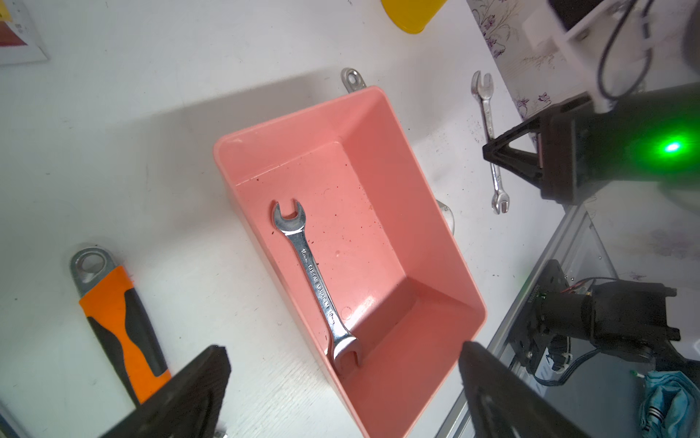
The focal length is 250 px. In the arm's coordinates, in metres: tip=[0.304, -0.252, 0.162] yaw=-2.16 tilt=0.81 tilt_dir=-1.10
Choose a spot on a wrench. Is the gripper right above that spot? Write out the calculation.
Wrench: at (343, 342)
Where the gripper would land: (271, 308)
Offset right in the picture: about 0.073 m
Offset up in the picture: about -0.035 m
Picture right, in the arm's axes = (cos(yaw), sin(yaw)) = (cos(-2.16), sin(-2.16)) = (-0.556, -0.831)
Picture up, in the arm's axes = (-sin(yaw), cos(yaw)) = (0.831, -0.556)
Move = offset right * picture right + offset up * picture up = 0.073 * (-0.556, -0.831) + (-0.035) * (0.831, -0.556) = (-0.070, -0.041) m
Goal = tip + move = (0.304, -0.252) + (-0.070, -0.041) = (0.234, -0.293) m
Distance to move = sqrt((-0.070)^2 + (-0.041)^2) = 0.081 m
Lined up (within 0.02 m)? 0.081 >= 0.02, so no
